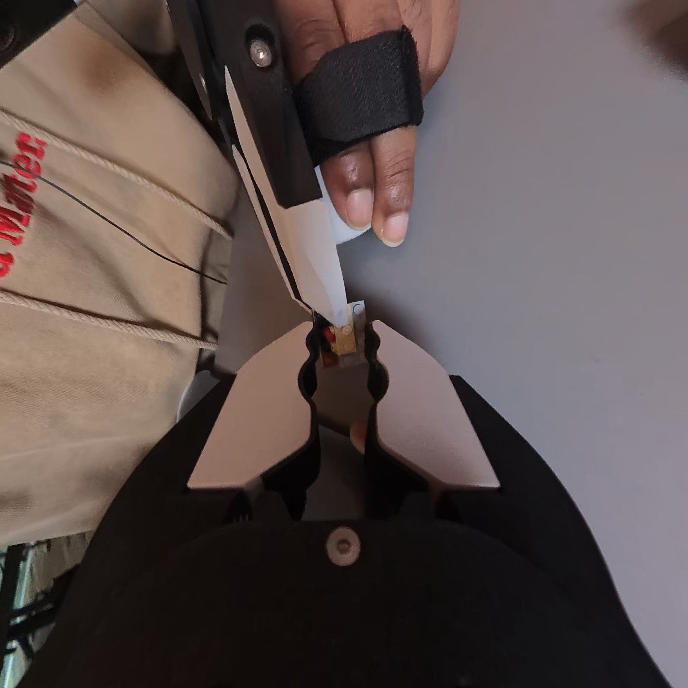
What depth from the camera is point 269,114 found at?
79 mm

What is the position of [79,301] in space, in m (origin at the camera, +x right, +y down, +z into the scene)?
(-0.169, -0.027, 0.184)

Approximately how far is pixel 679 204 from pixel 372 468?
0.418ft

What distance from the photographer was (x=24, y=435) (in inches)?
6.71

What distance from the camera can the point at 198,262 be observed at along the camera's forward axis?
24.2 cm

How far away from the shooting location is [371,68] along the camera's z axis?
0.261ft

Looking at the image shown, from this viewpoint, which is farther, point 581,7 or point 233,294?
point 233,294

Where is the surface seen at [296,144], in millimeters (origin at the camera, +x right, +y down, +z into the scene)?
(-14, -59, 86)

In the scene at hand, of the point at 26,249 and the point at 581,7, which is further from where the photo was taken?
the point at 26,249

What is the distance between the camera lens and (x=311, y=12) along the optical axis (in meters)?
0.08

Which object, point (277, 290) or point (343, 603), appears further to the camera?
point (277, 290)

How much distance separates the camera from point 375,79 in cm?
8.1

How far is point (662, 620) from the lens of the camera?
0.09m

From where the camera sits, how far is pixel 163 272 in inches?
8.83

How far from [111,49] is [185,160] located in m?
0.08

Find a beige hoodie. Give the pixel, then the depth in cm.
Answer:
[93,335], 19.0 cm

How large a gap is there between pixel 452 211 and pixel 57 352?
24.1 centimetres

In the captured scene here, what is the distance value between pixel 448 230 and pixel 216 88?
11.0cm
